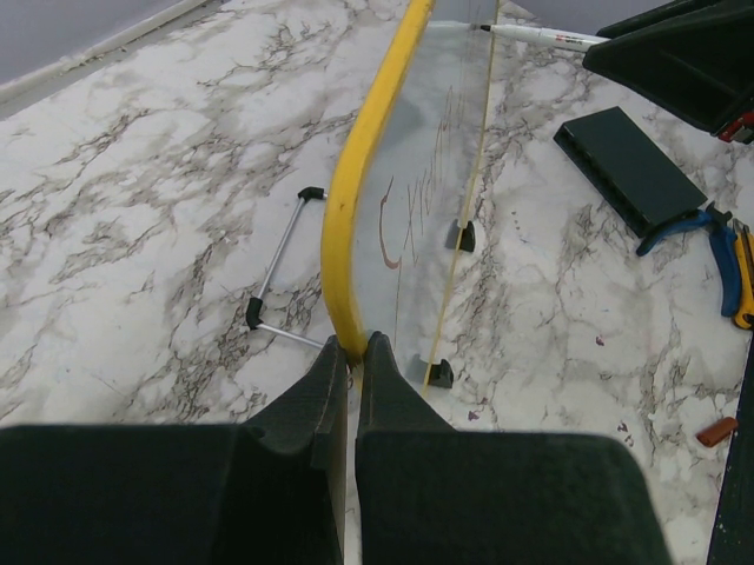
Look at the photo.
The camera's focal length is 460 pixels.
(1) Which is the far one, the marker or the black slab?
(1) the black slab
(2) the marker
Solution: (1)
(2) Give the 3D distance separating the marker at [542, 35] and the black slab at [628, 168].
(1) 11.2 cm
(2) 18.7 cm
(3) 31.2 cm
(4) 6.7 cm
Solution: (3)
(3) Can u tell how long the black slab is
(1) 34.2 cm
(2) 7.3 cm
(3) 15.8 cm
Solution: (3)
